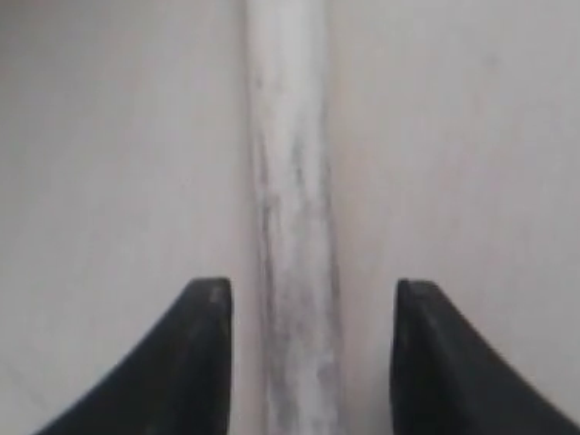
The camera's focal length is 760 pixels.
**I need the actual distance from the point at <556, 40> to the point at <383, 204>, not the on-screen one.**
roughly 41 mm

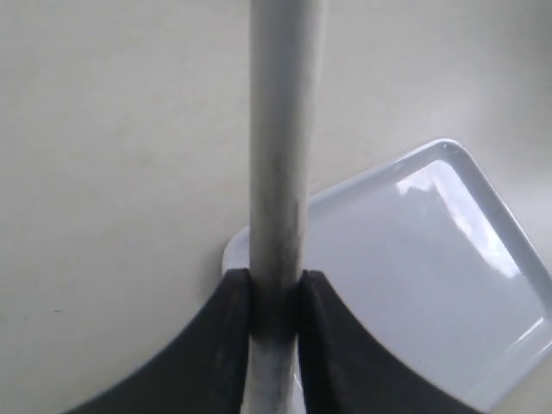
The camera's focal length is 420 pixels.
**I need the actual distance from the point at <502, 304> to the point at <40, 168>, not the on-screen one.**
roughly 371 mm

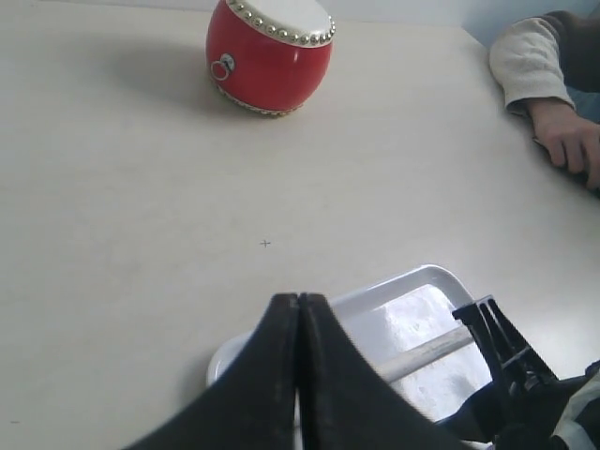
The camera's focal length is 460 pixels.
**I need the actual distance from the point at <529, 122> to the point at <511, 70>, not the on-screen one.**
roughly 99 mm

